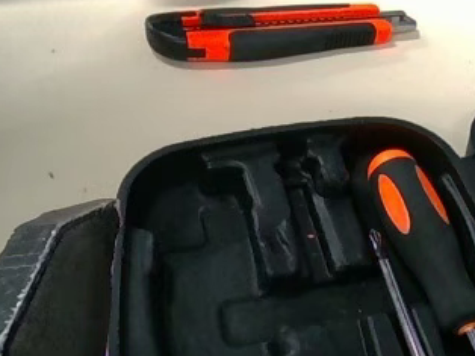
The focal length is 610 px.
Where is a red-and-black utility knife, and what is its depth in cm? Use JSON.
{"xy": [218, 34], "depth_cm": 31.8}
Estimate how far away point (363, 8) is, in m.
0.345
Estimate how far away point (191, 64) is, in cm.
32.4
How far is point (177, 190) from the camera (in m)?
0.245
